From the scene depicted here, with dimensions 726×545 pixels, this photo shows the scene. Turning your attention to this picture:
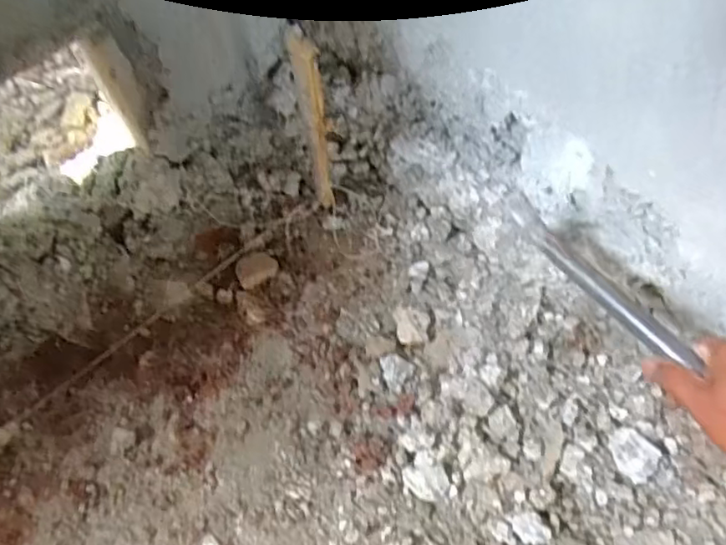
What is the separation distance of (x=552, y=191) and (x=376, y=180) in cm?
22.2

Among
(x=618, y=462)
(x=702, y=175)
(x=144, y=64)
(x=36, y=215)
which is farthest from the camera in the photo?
(x=36, y=215)

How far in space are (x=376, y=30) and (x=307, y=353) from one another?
350mm

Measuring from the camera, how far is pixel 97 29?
1.955 ft

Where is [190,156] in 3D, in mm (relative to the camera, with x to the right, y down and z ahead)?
(-204, -137, 752)

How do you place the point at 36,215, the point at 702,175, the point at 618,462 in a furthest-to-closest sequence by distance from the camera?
the point at 36,215, the point at 618,462, the point at 702,175

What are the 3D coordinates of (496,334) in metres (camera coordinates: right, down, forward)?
(0.139, 0.065, 0.659)

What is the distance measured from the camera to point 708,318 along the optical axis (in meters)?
0.58

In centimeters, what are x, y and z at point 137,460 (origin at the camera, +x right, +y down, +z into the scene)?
(-21.8, 18.2, 61.3)

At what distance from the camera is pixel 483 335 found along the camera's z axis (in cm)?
66.1

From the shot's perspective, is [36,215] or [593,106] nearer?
[593,106]

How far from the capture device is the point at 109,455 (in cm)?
61.9

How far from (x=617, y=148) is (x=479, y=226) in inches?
7.25

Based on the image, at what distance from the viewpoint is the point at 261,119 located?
0.80m

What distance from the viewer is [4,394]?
25.67 inches

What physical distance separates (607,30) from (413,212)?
1.017 ft

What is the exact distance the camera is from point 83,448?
0.63 metres

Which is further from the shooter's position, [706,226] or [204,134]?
[204,134]

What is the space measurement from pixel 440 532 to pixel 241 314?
0.31 metres

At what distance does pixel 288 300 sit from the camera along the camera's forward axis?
697 millimetres

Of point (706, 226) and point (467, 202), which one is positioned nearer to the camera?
point (706, 226)

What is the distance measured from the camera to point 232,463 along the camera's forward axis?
2.001 ft

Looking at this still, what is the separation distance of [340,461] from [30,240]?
0.41 m
